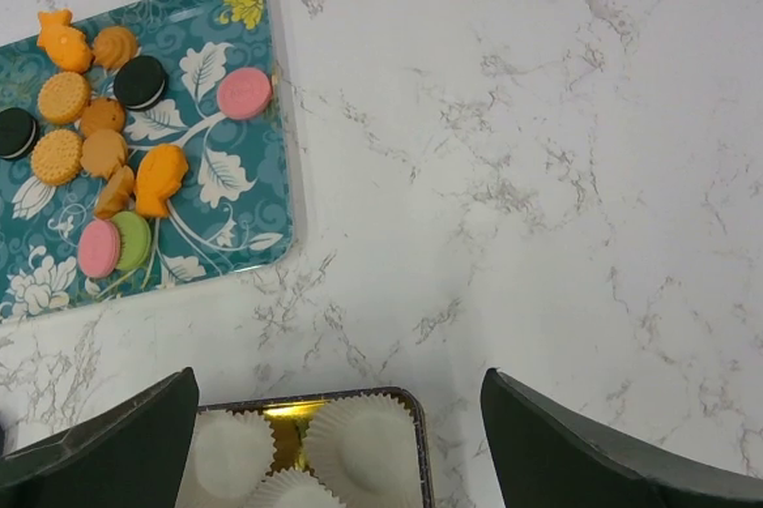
Operator: With image x growing to the right, if the target is the pink cookie at column 244, row 92 and the gripper is at the orange cookie at column 55, row 157, is the error (target x minus gripper x) positive or negative?
Robot: Positive.
Operator: If the pink cookie at column 244, row 92 were pushed directly away from the centre of the photo, which way would it move in the image, left or right?
Robot: Left.
